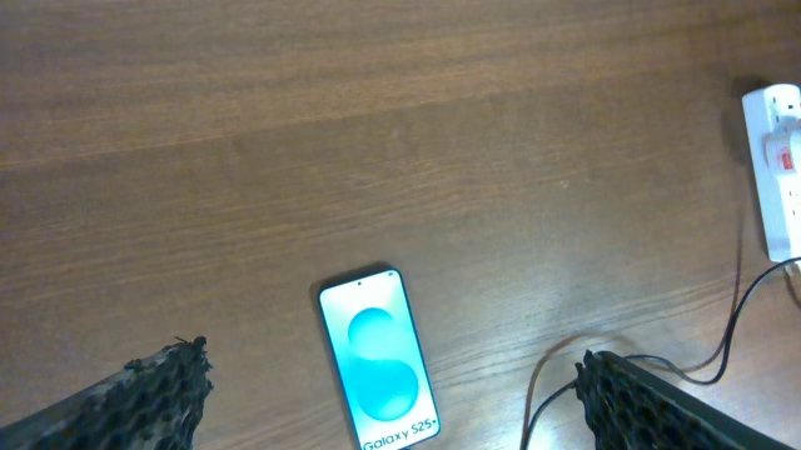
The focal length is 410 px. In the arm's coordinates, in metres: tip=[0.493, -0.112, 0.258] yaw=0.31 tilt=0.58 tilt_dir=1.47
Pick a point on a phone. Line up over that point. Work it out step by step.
Phone: at (373, 341)
Spot straight below the gripper: (323, 284)
Error right in the picture: about 0.043 m
Error up in the picture: about -0.049 m
Picture right, in the arm's axes = (cos(yaw), sin(yaw)) = (cos(0.31), sin(0.31)) = (0.952, 0.305)
Picture up, in the arm's axes = (-sin(yaw), cos(yaw)) = (-0.305, 0.952)
Move = error right * picture right + error up * picture up = 0.043 * (0.952, 0.305) + (-0.049) * (-0.305, 0.952) = (0.056, -0.034) m
New position = tip + move = (0.493, -0.112) + (0.056, -0.034) = (0.549, -0.146) m
Length of the move = sqrt(0.056^2 + (-0.034)^2) = 0.066 m
Lined up before the move (within 0.02 m)? 0.066 >= 0.02, so no
